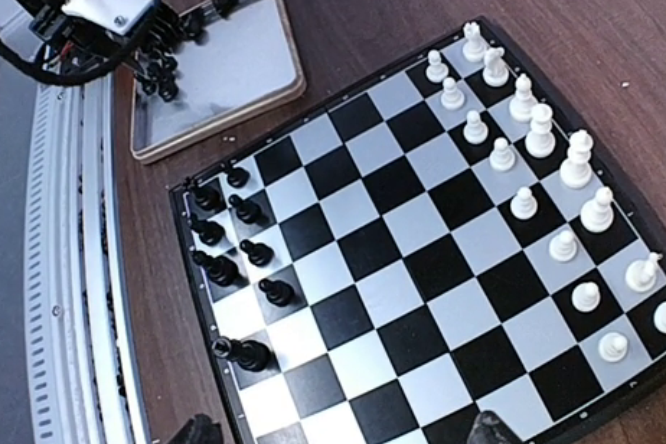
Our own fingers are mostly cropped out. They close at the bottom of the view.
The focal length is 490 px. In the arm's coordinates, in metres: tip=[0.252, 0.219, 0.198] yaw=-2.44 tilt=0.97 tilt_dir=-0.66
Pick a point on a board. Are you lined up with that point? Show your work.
Board: pixel (431, 313)
Spot straight below the gripper: (437, 433)
Offset right in the image ≈ 0.001 m
Offset up in the image ≈ 0.068 m
Image right, in the arm's axes = (cos(yaw), sin(yaw)) = (cos(-2.44), sin(-2.44)) = (-0.764, -0.645)
Image up, in the arm's axes = (-sin(yaw), cos(yaw)) = (0.645, -0.764)
Move = offset right · image right + offset up · image up = 0.001 · (-0.764, -0.645) + 0.068 · (0.645, -0.764) = (0.043, -0.053) m
New position = tip + move = (0.252, 0.219) + (0.043, -0.053) = (0.295, 0.166) m
Length of the move = √(0.043² + (-0.053)²) = 0.068 m
Lined up (within 0.02 m)? 0.068 ≥ 0.02, so no
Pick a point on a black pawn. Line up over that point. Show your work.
Black pawn: pixel (277, 291)
Spot straight below the gripper: (437, 433)
Offset right in the image ≈ -0.090 m
Offset up in the image ≈ 0.089 m
Image right, in the arm's axes = (cos(yaw), sin(yaw)) = (cos(-2.44), sin(-2.44)) = (-0.764, -0.645)
Image up, in the arm's axes = (-sin(yaw), cos(yaw)) = (0.645, -0.764)
Move = offset right · image right + offset up · image up = -0.090 · (-0.764, -0.645) + 0.089 · (0.645, -0.764) = (0.126, -0.010) m
New position = tip + move = (0.252, 0.219) + (0.126, -0.010) = (0.378, 0.209) m
Length of the move = √(0.126² + (-0.010)²) = 0.126 m
Lined up before the move (within 0.02 m)? 0.126 ≥ 0.02, so no
